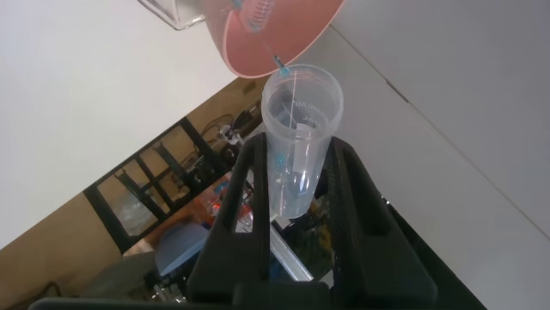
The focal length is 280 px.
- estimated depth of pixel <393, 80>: 16 in.
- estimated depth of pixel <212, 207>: 39 in.
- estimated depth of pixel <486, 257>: 19 in.
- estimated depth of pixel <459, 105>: 13 in.
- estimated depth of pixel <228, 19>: 7 in.
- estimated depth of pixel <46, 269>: 67 in.
